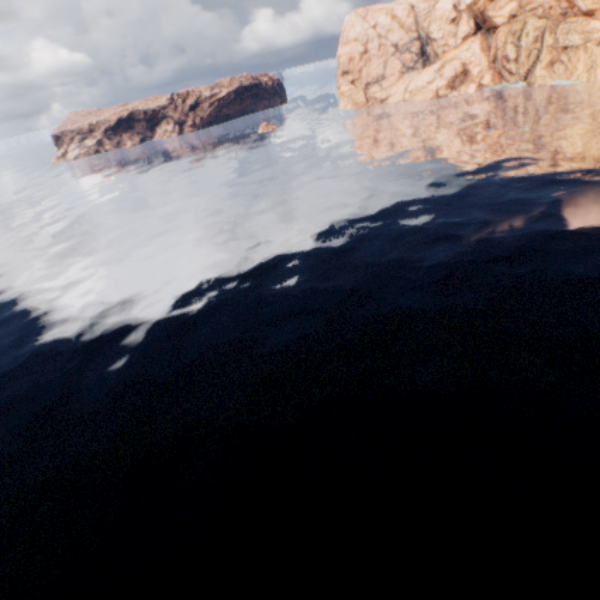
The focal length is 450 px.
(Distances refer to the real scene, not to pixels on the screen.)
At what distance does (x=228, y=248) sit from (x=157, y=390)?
27919 millimetres

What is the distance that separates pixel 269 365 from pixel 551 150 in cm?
6040

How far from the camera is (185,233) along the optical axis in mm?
70461

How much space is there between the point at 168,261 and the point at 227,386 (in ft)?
100

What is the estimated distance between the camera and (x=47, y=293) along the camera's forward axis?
197 feet

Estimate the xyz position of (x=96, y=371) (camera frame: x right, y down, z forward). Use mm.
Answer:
(-19497, 6671, 42204)

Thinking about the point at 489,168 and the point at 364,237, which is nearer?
the point at 364,237

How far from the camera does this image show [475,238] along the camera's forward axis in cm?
5097

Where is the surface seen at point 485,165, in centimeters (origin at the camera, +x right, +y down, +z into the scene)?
(2854, -2119, 7103)

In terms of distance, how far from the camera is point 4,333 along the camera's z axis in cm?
5231

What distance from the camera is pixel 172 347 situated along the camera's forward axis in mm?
43374

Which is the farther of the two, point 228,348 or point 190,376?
point 228,348

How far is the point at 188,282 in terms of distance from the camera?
54.9m

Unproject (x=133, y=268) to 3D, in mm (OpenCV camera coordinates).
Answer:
(-23853, -4566, 62040)

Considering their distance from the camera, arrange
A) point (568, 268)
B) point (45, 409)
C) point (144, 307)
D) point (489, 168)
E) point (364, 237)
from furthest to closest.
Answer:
point (489, 168) → point (364, 237) → point (144, 307) → point (568, 268) → point (45, 409)

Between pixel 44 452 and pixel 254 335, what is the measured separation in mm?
19222

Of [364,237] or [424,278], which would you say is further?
[364,237]

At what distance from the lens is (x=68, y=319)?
52.4 m

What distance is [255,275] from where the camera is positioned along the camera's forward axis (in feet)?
175

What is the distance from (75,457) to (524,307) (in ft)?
123

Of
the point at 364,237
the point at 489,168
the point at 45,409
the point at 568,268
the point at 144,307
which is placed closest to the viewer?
the point at 45,409

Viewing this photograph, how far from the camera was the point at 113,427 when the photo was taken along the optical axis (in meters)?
35.2

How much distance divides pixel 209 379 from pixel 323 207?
1516 inches
